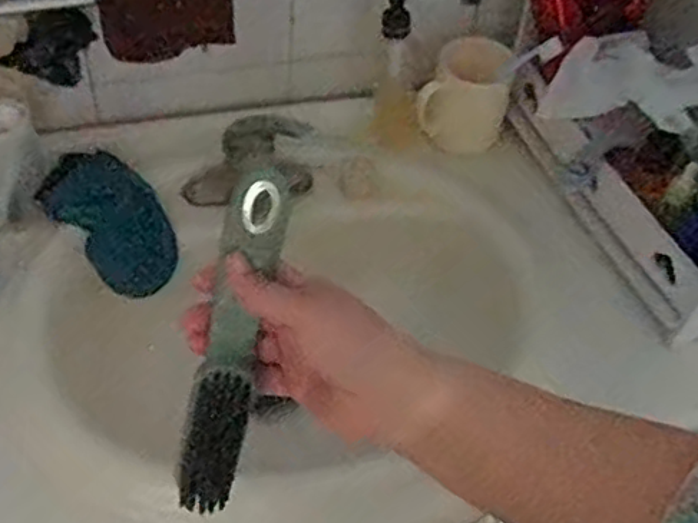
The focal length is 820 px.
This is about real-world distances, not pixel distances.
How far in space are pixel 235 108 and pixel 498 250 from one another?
1.023ft

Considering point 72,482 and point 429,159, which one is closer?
point 72,482

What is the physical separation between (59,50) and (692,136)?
0.548 m

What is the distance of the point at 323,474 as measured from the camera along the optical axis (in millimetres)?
619

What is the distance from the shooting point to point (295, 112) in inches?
34.58

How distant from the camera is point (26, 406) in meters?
0.652

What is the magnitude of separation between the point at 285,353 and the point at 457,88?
479 mm

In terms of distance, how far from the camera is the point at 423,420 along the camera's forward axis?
42.6cm

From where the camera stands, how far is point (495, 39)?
0.866 m

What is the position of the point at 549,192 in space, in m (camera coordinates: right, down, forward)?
(0.194, -0.066, 0.810)

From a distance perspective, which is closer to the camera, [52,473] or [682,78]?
[52,473]

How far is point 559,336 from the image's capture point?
82.5 cm

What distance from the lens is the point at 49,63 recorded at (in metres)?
0.702

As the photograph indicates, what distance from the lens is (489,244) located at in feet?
2.788

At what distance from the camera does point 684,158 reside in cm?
73.3

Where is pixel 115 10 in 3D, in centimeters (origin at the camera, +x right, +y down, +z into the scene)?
(-18.4, -19.6, 64.6)

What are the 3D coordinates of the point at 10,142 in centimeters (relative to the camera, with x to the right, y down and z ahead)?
(-30.4, -10.6, 72.8)

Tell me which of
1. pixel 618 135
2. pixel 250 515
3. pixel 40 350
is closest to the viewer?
pixel 250 515

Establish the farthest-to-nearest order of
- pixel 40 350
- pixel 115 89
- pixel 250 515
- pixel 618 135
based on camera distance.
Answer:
pixel 115 89 > pixel 618 135 > pixel 40 350 > pixel 250 515

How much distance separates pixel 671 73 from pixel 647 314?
0.721ft

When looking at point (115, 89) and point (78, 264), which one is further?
point (115, 89)

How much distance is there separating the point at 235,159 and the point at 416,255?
224 mm

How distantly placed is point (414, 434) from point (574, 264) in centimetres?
42.9
